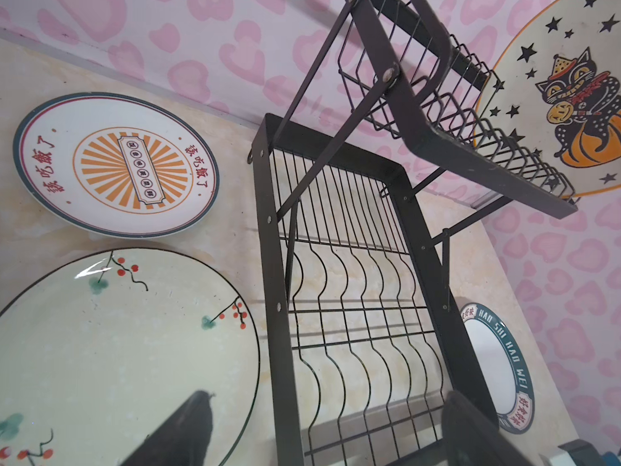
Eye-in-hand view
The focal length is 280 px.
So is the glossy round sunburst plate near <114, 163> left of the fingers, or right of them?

left

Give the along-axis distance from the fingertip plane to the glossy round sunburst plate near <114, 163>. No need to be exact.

0.25m

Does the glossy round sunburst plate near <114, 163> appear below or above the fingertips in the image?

above

